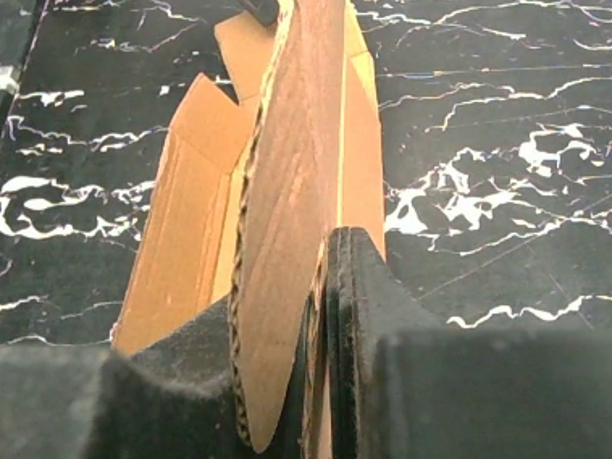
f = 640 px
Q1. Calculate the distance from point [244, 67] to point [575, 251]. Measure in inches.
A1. 8.3 inches or so.

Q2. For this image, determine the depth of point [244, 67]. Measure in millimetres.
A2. Maybe 373 millimetres.

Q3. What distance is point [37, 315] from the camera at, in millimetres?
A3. It's roughly 337 millimetres from the lens.

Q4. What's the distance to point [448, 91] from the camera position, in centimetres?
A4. The camera is 37.3 centimetres from point [448, 91].

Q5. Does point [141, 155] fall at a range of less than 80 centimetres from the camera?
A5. Yes

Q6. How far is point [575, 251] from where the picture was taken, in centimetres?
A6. I'd say 31.6 centimetres.

